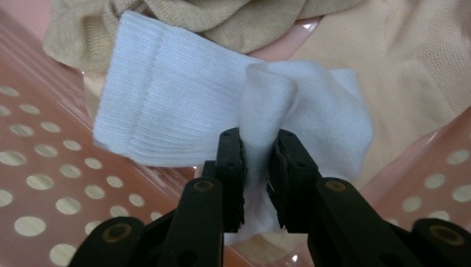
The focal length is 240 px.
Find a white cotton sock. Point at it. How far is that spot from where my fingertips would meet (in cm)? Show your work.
Where the fingertips would meet: pixel (254, 147), depth ≈ 11.2 cm
White cotton sock: pixel (169, 108), depth ≈ 10.7 cm
Ahead = object depth − fingertip depth = 10.7 − 11.2 = -0.5 cm
Right of the fingertips ≈ -3.8 cm
Down from the fingertips ≈ -1.7 cm
Distance = √(ahead² + right² + down²) = √((-0.5)² + (-3.8)² + (-1.7)²) = 4.2 cm
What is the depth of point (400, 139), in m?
0.130
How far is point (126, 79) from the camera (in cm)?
11.6
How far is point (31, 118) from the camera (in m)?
0.123
